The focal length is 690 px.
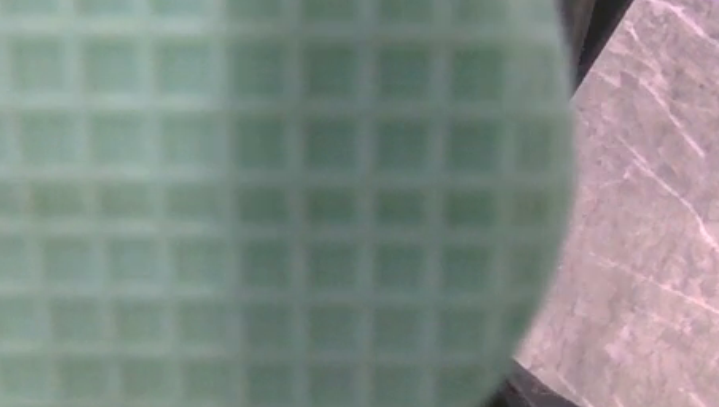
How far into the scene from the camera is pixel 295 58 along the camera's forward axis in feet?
0.168

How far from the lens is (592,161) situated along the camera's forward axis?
17.93 inches

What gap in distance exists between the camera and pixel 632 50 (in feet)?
1.769

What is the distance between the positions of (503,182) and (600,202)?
1.320ft

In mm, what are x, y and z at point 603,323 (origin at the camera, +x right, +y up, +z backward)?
(134, -66, -371)

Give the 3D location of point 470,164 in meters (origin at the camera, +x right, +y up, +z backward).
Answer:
(0.009, 0.003, -0.054)

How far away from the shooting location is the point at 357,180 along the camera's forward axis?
54mm

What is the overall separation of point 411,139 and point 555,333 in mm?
337

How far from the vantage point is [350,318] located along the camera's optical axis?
0.056 metres

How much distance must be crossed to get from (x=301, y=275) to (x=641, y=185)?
0.431 m

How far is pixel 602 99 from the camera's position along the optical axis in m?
0.497

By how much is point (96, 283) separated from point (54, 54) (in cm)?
1.7

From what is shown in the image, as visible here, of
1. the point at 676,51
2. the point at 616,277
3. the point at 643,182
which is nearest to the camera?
the point at 616,277

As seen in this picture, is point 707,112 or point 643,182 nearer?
point 643,182

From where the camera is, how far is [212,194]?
0.053 metres

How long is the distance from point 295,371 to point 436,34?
29 millimetres

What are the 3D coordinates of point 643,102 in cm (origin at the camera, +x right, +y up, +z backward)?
(20.3, 7.2, -49.7)

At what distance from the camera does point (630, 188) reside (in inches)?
17.35

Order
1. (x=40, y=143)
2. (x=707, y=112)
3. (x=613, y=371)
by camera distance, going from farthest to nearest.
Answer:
(x=707, y=112) → (x=613, y=371) → (x=40, y=143)

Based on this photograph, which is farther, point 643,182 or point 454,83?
point 643,182

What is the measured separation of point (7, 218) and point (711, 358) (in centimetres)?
38.5

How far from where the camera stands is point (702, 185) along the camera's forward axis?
44.5 centimetres

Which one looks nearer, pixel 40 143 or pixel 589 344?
pixel 40 143
